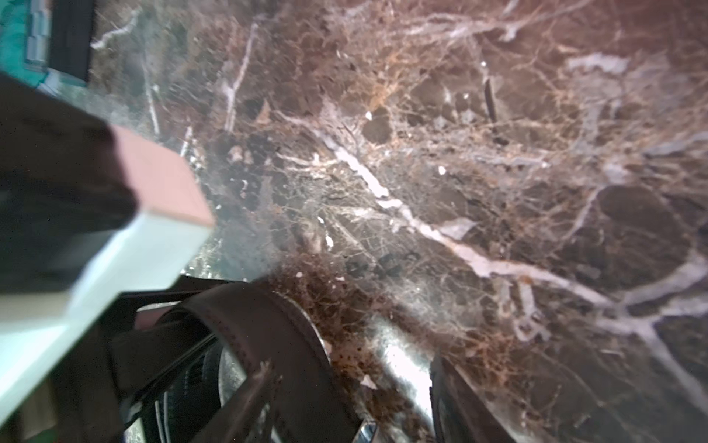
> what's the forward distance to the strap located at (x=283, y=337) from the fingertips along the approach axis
1.8 cm.
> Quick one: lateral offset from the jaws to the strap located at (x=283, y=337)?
Left: 3.2 cm.
